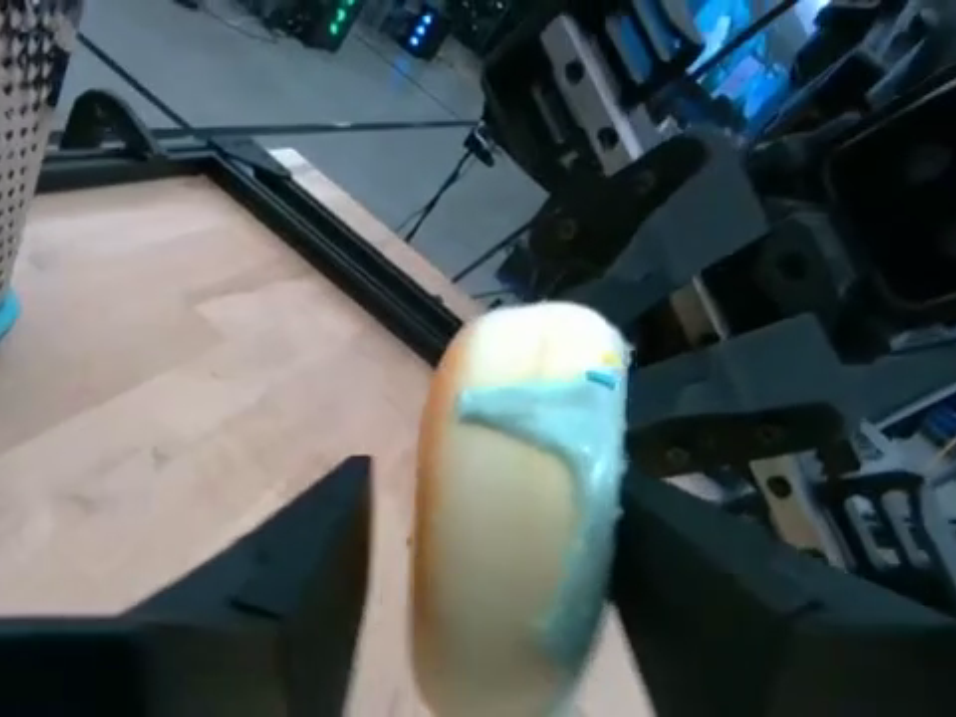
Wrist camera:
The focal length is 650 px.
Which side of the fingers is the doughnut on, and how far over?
right by 0.003 m

